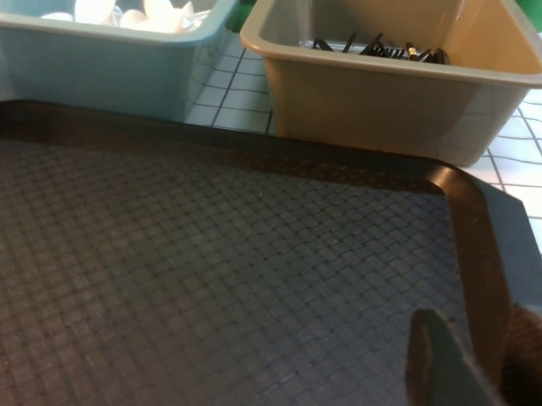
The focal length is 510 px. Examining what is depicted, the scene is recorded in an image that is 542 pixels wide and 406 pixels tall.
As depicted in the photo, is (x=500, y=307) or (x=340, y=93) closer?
(x=500, y=307)

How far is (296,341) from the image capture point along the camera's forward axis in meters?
0.27

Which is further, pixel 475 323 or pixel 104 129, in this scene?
pixel 104 129

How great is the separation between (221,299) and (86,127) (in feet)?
0.71

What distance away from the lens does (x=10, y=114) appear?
429mm

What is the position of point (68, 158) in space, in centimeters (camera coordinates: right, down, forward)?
(-15.2, -3.4, 39.3)

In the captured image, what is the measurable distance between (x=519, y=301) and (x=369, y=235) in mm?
107

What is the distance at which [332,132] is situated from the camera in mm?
419

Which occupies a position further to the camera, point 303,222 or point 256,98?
point 256,98

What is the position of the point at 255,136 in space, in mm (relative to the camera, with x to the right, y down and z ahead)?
(-12, -54, 411)

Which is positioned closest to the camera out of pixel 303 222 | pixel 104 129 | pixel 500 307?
pixel 500 307

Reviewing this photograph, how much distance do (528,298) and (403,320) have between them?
0.07 meters

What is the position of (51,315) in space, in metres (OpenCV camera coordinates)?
(-0.117, 0.060, 0.279)

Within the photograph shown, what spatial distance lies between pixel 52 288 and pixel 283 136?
0.22 m

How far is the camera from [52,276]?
301 mm

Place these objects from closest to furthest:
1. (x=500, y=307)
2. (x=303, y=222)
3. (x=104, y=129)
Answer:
(x=500, y=307), (x=303, y=222), (x=104, y=129)

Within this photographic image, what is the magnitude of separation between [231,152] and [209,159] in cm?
2.0

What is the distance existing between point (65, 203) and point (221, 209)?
0.10m

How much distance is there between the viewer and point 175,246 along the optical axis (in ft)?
1.07

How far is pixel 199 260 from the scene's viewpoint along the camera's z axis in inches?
12.42

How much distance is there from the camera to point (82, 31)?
1.206 ft

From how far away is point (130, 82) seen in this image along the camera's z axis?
0.41 metres

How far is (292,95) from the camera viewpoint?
0.40 meters
